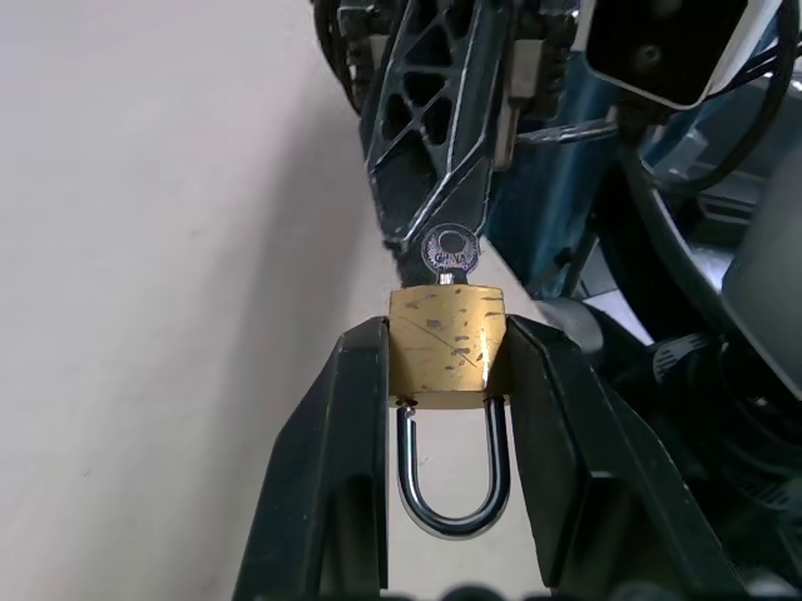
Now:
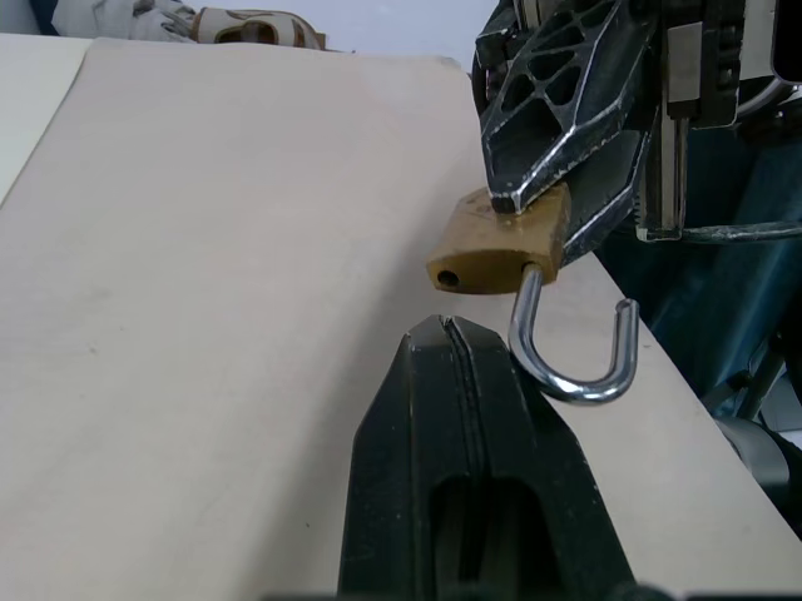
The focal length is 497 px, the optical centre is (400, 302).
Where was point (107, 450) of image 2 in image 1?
out of view
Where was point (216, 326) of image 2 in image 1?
out of view
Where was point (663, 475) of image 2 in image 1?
hidden
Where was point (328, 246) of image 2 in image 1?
[113, 171]
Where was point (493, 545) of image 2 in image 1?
on the gripper
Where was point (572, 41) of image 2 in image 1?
on the gripper
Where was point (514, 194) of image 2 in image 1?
moved
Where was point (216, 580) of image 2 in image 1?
out of view
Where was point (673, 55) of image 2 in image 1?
moved
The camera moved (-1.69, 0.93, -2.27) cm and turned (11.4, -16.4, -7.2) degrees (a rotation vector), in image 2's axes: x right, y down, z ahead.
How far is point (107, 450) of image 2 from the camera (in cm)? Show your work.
Same point in image 1: out of view, so can't triangulate
Depth by eye ~ 19.5 cm
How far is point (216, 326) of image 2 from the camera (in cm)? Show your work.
Same point in image 1: out of view, so can't triangulate
Depth by eye ~ 25.0 cm
